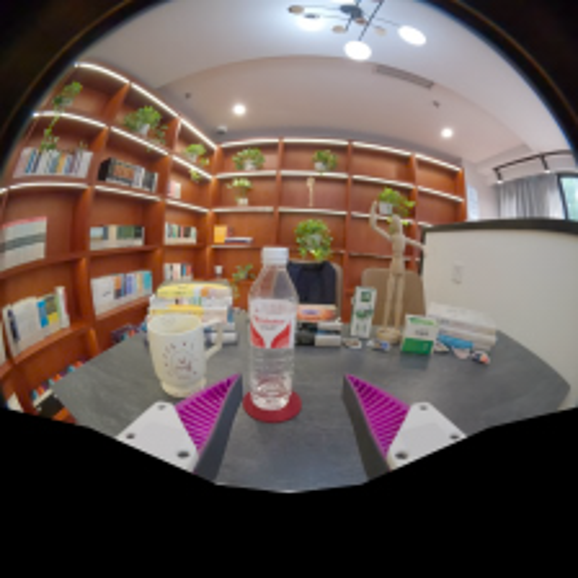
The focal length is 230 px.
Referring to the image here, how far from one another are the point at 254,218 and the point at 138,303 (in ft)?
5.409

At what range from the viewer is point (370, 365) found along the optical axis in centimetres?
42.9

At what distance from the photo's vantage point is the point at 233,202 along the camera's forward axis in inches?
100.20

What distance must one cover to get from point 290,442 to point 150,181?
2.025m

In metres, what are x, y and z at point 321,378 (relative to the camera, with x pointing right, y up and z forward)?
(0.057, -0.162, 0.384)

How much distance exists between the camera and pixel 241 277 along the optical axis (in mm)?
2589

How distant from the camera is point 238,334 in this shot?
559 millimetres

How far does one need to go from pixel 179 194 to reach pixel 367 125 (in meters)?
2.137

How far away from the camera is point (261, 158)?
2213 millimetres

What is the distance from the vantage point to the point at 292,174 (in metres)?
2.275

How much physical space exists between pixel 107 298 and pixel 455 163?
3.880 metres

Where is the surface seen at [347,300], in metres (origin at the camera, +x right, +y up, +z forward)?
(0.649, -0.139, 2.506)

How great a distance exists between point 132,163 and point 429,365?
88.04 inches

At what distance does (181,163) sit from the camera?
1791mm

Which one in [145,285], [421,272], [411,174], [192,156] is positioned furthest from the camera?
[411,174]

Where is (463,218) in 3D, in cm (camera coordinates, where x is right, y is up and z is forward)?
(207.8, 84.2, 199.3)

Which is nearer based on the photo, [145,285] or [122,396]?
[122,396]

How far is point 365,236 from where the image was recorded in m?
2.430

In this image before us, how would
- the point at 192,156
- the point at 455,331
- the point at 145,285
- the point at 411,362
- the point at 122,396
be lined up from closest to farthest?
1. the point at 122,396
2. the point at 411,362
3. the point at 455,331
4. the point at 145,285
5. the point at 192,156

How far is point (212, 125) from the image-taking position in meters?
1.997

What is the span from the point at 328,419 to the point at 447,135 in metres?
2.818

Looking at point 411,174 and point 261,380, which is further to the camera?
point 411,174

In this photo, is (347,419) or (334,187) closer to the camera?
(347,419)
